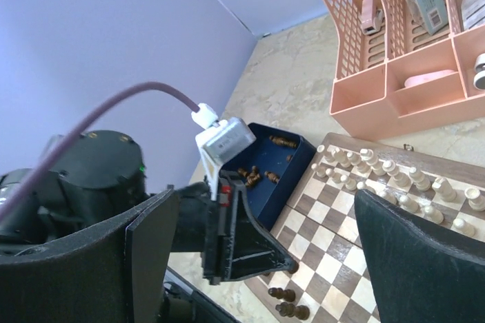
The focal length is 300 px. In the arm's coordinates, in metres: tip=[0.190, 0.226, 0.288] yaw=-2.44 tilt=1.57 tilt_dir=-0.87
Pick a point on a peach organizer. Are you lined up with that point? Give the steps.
Peach organizer: at (380, 110)
Spot straight below the gripper: (434, 299)
Error right in the picture ~ 0.021 m, ignoring height (the point only appears left of the landing spot because of the viewpoint)
Error up in the picture ~ 0.227 m
Picture right, in the arm's axes = (cos(yaw), sin(yaw)) = (cos(-2.44), sin(-2.44)) = (-0.764, -0.645)
Picture up, in the arm's axes = (-sin(yaw), cos(yaw)) = (0.645, -0.764)
Move = error right * picture right + error up * picture up = 0.021 * (-0.764, -0.645) + 0.227 * (0.645, -0.764) = (0.130, -0.187) m
New position = tip + move = (0.190, 0.226) + (0.130, -0.187) = (0.320, 0.039) m
Length of the move = sqrt(0.130**2 + (-0.187)**2) = 0.228 m
Lined up (within 0.02 m)? 0.228 >= 0.02, so no
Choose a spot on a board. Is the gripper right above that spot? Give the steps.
Board: at (315, 227)
Spot straight below the gripper: (434, 299)
Error right in the picture ~ -0.127 m
Error up in the picture ~ 0.121 m
Picture right, in the arm's axes = (cos(yaw), sin(yaw)) = (cos(-2.44), sin(-2.44)) = (-0.764, -0.645)
Picture up, in the arm's axes = (-sin(yaw), cos(yaw)) = (0.645, -0.764)
Move = error right * picture right + error up * picture up = -0.127 * (-0.764, -0.645) + 0.121 * (0.645, -0.764) = (0.175, -0.011) m
New position = tip + move = (0.190, 0.226) + (0.175, -0.011) = (0.365, 0.215) m
Length of the move = sqrt(0.175**2 + (-0.011)**2) = 0.175 m
Lined up (within 0.02 m)? 0.175 >= 0.02, so no
